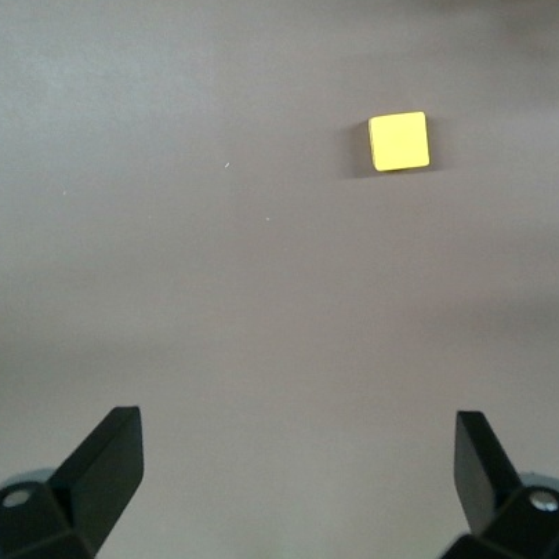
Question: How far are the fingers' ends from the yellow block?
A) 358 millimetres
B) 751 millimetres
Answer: A)

